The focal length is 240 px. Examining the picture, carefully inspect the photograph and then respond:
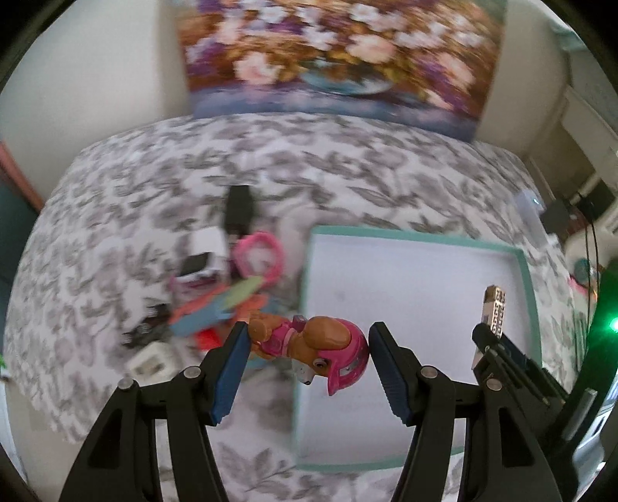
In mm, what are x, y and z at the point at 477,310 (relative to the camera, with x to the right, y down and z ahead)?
(200, 53, 225)

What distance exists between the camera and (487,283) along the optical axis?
238mm

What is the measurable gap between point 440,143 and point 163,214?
0.492 m

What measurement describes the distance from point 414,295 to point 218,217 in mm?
251

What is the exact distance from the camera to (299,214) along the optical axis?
0.926ft

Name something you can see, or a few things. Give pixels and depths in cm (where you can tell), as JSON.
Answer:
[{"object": "pink helmet", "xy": [309, 344], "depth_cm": 10.5}, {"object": "leaf-patterned bedspread", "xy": [193, 174], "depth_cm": 32.2}, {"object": "teal-rimmed white tray", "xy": [527, 278]}]

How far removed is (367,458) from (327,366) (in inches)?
6.29

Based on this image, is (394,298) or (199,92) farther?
(199,92)

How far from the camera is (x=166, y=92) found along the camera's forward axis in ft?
1.266

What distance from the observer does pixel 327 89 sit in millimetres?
343

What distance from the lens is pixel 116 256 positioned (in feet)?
0.859

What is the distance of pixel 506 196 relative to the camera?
30.8cm

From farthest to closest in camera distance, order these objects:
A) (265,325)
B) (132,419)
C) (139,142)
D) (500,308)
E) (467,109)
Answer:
(139,142)
(467,109)
(500,308)
(265,325)
(132,419)

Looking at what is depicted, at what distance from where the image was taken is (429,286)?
23.9cm

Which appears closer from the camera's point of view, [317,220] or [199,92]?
[317,220]

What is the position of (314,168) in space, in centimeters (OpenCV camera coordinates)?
(1.0, -13.7, 31.6)

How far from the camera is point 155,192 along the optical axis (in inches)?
12.22

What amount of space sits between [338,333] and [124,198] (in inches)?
16.47
